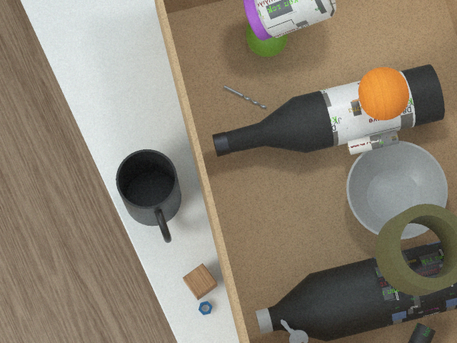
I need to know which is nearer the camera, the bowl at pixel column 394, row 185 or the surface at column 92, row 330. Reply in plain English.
Comparing how far the bowl at pixel column 394, row 185 and the surface at column 92, row 330 are from the camera, the nearer is the bowl at pixel column 394, row 185.
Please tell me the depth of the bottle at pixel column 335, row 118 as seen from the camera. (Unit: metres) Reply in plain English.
The picture puts the bottle at pixel column 335, row 118 at a depth of 1.48 m.
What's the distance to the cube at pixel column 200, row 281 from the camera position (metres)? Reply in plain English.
The estimated depth of the cube at pixel column 200, row 281 from the camera is 1.48 m.
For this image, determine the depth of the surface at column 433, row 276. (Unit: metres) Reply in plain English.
Measured from the camera, the surface at column 433, row 276 is 1.42 m away.
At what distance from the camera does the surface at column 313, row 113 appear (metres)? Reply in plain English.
Looking through the camera, the surface at column 313, row 113 is about 1.48 m away.
